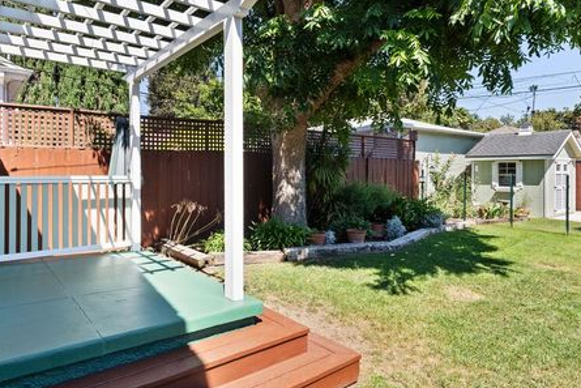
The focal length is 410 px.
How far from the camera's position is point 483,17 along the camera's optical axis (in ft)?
12.6

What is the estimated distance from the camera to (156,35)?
382 centimetres

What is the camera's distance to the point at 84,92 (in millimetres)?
13318

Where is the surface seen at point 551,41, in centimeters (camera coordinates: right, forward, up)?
(360, 560, 211)

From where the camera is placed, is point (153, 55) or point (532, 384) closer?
point (532, 384)

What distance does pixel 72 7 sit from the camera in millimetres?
3063

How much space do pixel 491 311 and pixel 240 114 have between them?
3174 millimetres

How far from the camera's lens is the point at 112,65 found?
4608 mm

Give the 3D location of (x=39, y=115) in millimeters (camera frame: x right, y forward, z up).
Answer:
(-3389, 5426, 1064)

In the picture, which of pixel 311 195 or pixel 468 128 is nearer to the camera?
pixel 311 195

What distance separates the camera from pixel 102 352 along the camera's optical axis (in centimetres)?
235

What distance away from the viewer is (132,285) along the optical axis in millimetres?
3464

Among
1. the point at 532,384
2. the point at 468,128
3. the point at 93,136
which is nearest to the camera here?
the point at 532,384

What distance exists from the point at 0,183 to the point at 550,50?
7.11 meters

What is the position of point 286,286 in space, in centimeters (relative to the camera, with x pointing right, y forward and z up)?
(-5, 484, -106)

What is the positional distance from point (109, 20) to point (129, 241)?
2593 mm

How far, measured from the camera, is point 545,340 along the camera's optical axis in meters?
3.58

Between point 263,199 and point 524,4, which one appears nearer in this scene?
point 524,4

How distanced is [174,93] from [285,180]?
15823 millimetres

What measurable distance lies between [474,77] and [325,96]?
2.17 metres

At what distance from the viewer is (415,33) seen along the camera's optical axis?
4.84 metres

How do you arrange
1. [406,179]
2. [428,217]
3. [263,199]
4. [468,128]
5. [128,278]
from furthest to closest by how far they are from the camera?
[468,128]
[406,179]
[428,217]
[263,199]
[128,278]

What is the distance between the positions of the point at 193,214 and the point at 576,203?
1411cm
